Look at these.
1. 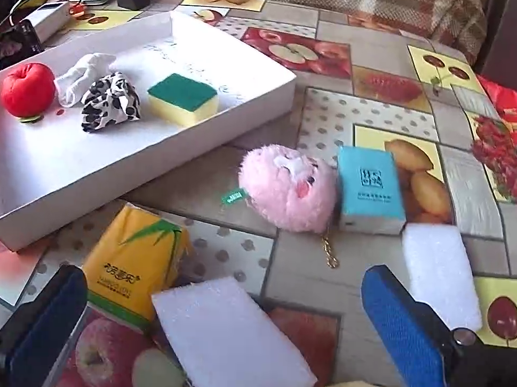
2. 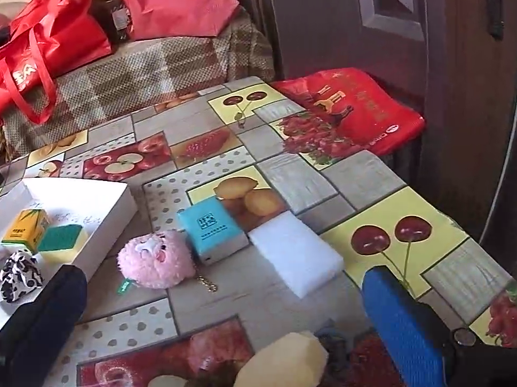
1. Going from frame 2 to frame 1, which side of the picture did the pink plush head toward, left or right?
right
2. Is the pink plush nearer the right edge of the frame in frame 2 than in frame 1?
no
